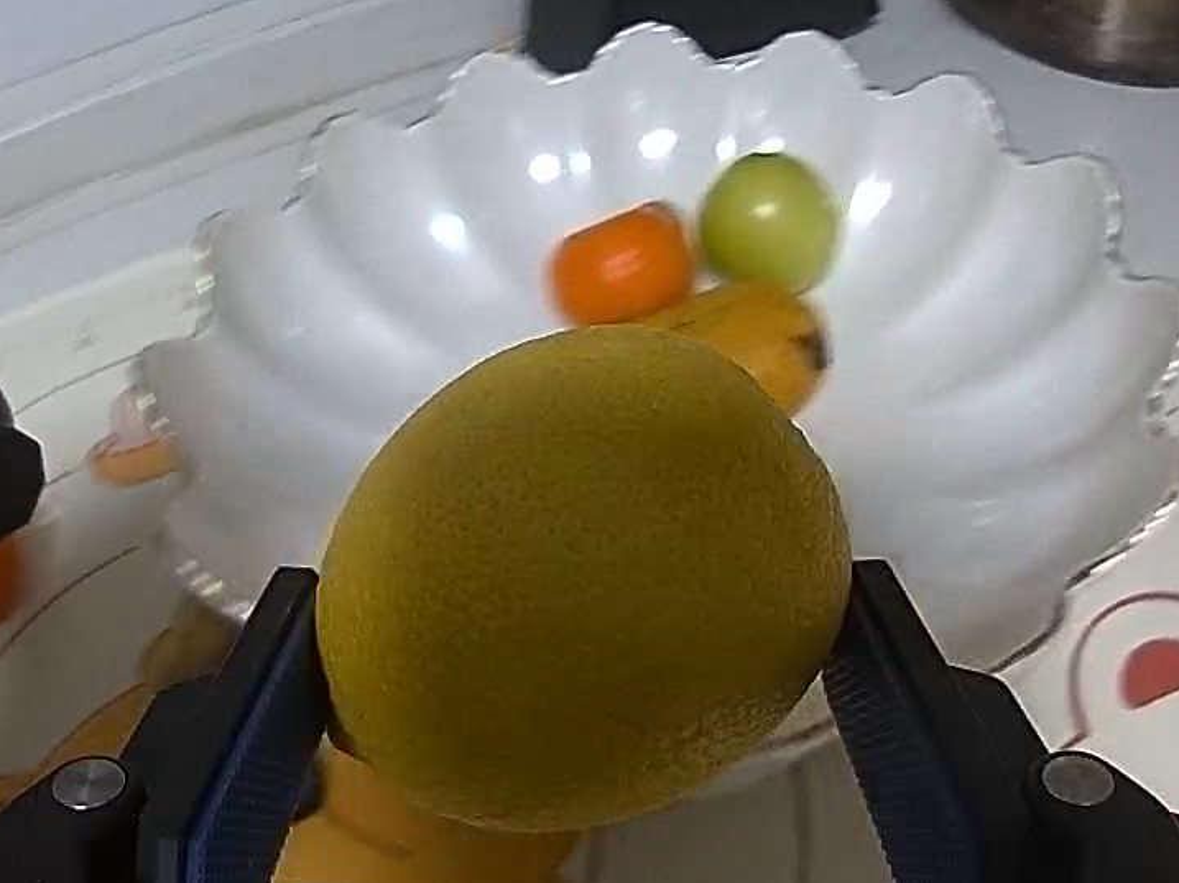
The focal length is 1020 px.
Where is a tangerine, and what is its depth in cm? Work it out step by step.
Pixel: (624, 262)
Edge pixels: (550, 297), (689, 246)
Apparent size = √((689 − 550)² + (297 − 246)²) = 148 px
Real size ≈ 4.7 cm
Distance from the camera = focal length × real size / apparent size = 1020 × 4.7 / 148 = 32.4 cm
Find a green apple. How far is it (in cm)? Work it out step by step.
Pixel: (772, 221)
Edge pixels: (703, 203), (840, 238)
Apparent size = √((840 − 703)² + (238 − 203)²) = 141 px
Real size ≈ 4.7 cm
Distance from the camera = focal length × real size / apparent size = 1020 × 4.7 / 141 = 34.0 cm
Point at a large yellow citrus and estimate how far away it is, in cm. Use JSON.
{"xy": [586, 602], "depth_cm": 9.1}
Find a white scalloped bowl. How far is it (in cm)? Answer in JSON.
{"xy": [977, 336], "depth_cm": 30.7}
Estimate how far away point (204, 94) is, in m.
0.479
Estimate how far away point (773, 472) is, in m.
0.098
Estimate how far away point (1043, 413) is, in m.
0.270
